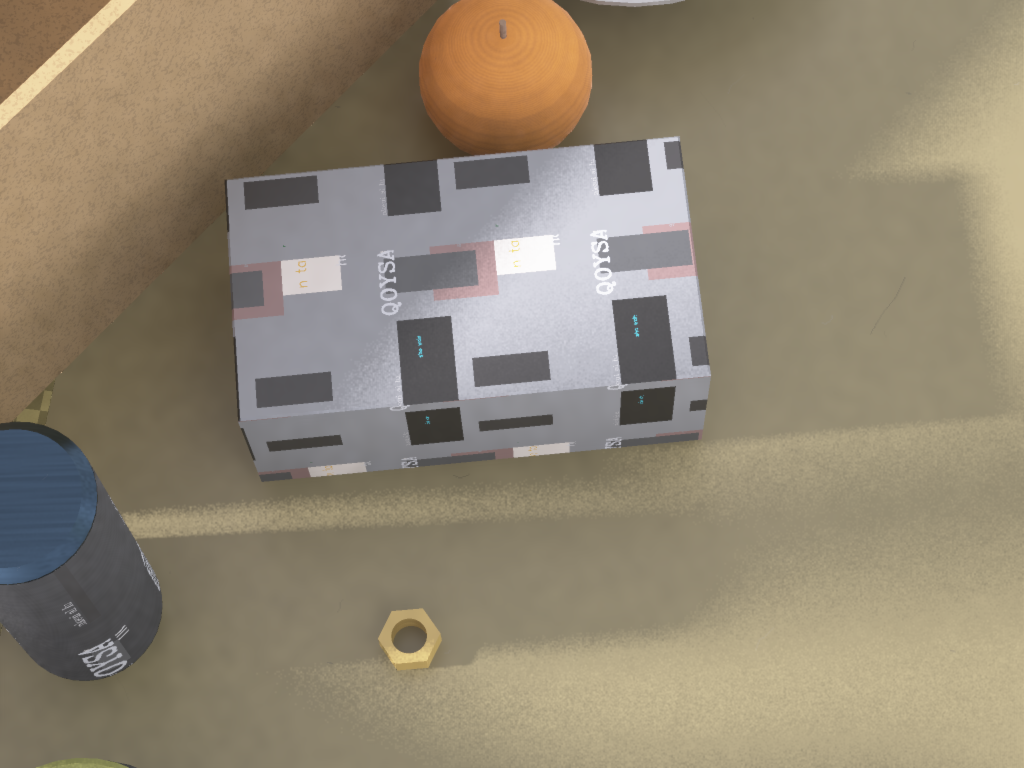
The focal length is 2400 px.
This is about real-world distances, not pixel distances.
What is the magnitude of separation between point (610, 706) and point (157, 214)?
242 mm

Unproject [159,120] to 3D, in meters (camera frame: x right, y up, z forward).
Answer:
(-0.121, 0.091, 0.828)

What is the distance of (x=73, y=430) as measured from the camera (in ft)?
2.926

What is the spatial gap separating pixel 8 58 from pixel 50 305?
13.8cm

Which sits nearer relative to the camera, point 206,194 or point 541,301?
point 541,301

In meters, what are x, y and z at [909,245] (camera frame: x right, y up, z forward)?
(0.151, 0.052, 0.910)

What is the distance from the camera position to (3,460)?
746 millimetres

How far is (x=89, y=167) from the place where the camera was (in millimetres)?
809

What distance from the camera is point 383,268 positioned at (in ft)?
2.749

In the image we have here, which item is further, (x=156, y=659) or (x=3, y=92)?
(x=3, y=92)

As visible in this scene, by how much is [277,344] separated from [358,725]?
0.139m

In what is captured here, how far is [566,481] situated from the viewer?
0.880 meters

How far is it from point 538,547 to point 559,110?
0.528 ft

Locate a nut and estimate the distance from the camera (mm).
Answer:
[401,622], 855 mm

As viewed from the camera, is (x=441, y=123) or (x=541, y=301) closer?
(x=541, y=301)

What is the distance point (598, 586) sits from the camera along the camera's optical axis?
34.08 inches

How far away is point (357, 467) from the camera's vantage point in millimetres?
877

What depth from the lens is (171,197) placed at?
0.876 meters
